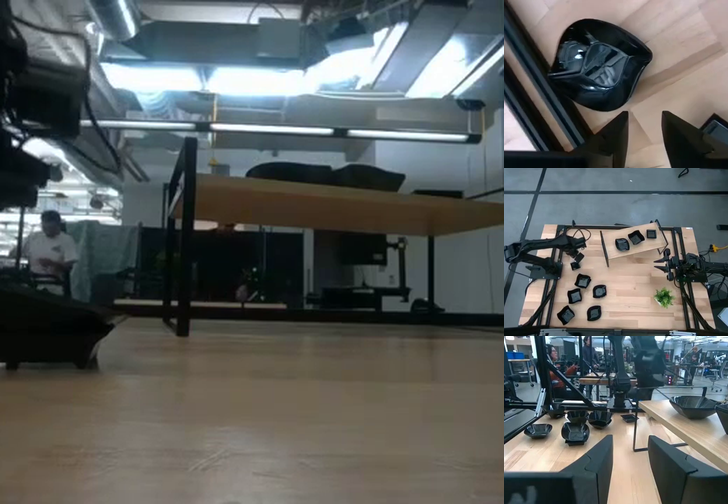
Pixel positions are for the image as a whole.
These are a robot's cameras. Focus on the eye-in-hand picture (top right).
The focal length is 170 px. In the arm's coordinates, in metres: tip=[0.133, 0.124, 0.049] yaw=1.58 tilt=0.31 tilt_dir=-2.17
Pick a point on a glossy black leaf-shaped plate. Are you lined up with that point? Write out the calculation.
Glossy black leaf-shaped plate: pixel (600, 64)
Going straight down, the gripper lands at: (651, 96)
Offset right in the image ≈ -0.043 m
Offset up in the image ≈ 0.034 m
Image right, in the arm's axes = (cos(yaw), sin(yaw)) = (cos(1.58), sin(1.58)) = (-0.009, 1.000)
Image up, in the arm's axes = (-sin(yaw), cos(yaw)) = (-1.000, -0.009)
Move = offset right × image right + offset up × image up = -0.043 × (-0.009, 1.000) + 0.034 × (-1.000, -0.009) = (-0.034, -0.043) m
Target = tip + move = (0.133, 0.124) + (-0.034, -0.043) = (0.099, 0.081) m
Length of the move = √((-0.034)² + (-0.043)²) = 0.055 m
Lined up (within 0.02 m)? 0.055 ≥ 0.02, so no
